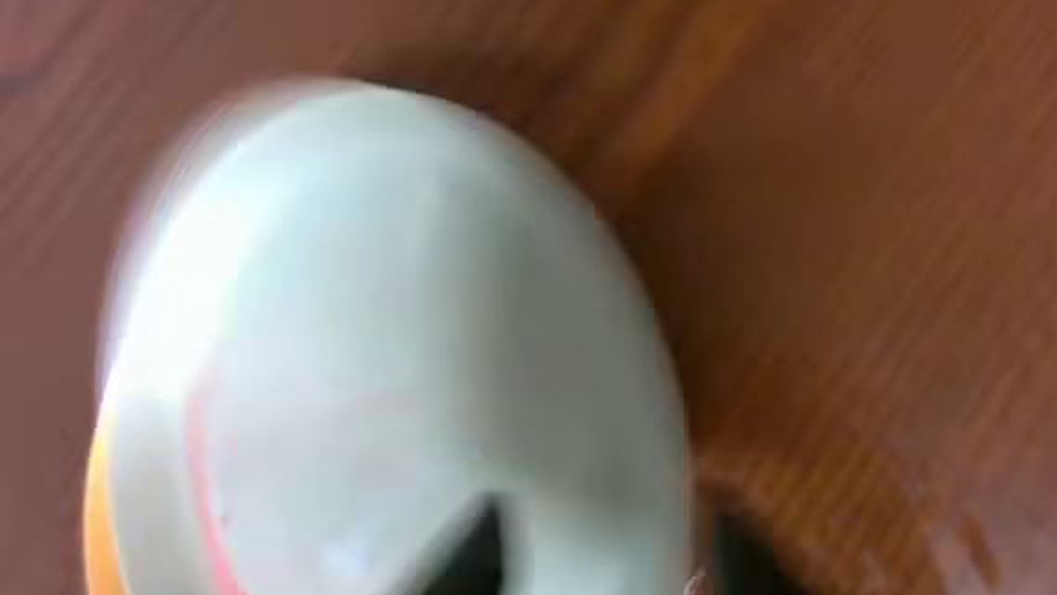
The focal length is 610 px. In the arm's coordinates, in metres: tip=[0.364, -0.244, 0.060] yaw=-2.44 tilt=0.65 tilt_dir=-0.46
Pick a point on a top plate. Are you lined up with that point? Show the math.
Top plate: pixel (392, 356)
Spot straight below the gripper: (655, 490)
Offset right in the picture ≈ -0.074 m
Offset up in the picture ≈ 0.035 m
Picture right, in the arm's axes = (cos(yaw), sin(yaw)) = (cos(-2.44), sin(-2.44)) = (-0.764, -0.645)
Picture up, in the arm's axes = (-sin(yaw), cos(yaw)) = (0.645, -0.764)
Move = offset right × picture right + offset up × picture up = -0.074 × (-0.764, -0.645) + 0.035 × (0.645, -0.764) = (0.079, 0.021) m
New position = tip + move = (0.364, -0.244) + (0.079, 0.021) = (0.443, -0.223) m
Length of the move = √(0.079² + 0.021²) = 0.082 m
Lined up (within 0.02 m)? 0.082 ≥ 0.02, so no
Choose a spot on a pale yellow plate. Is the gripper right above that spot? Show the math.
Pale yellow plate: pixel (99, 523)
Spot straight below the gripper: (655, 490)
Offset right in the picture ≈ -0.169 m
Offset up in the picture ≈ -0.016 m
Picture right, in the arm's axes = (cos(yaw), sin(yaw)) = (cos(-2.44), sin(-2.44)) = (-0.764, -0.645)
Picture up, in the arm's axes = (-sin(yaw), cos(yaw)) = (0.645, -0.764)
Move = offset right × picture right + offset up × picture up = -0.169 × (-0.764, -0.645) + (-0.016) × (0.645, -0.764) = (0.119, 0.121) m
New position = tip + move = (0.364, -0.244) + (0.119, 0.121) = (0.483, -0.123) m
Length of the move = √(0.119² + 0.121²) = 0.170 m
Lined up (within 0.02 m)? 0.170 ≥ 0.02, so no
